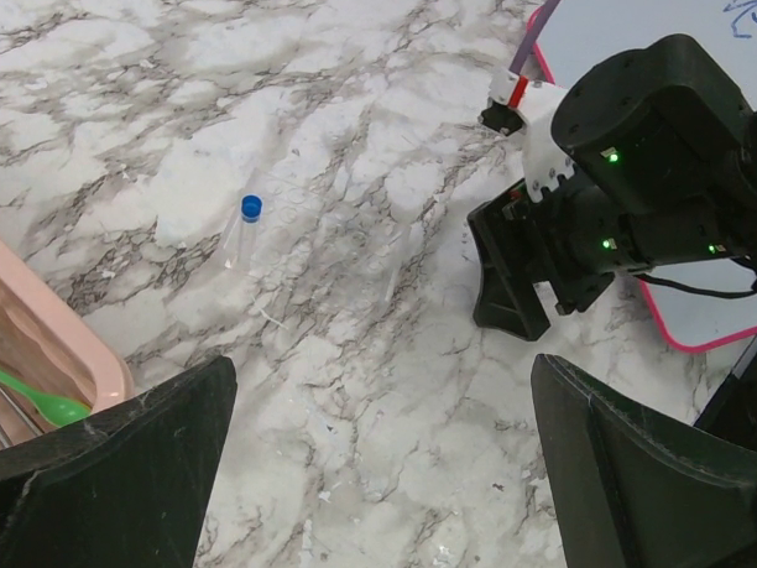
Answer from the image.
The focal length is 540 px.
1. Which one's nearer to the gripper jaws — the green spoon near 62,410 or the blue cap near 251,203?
The blue cap
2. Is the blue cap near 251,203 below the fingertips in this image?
No
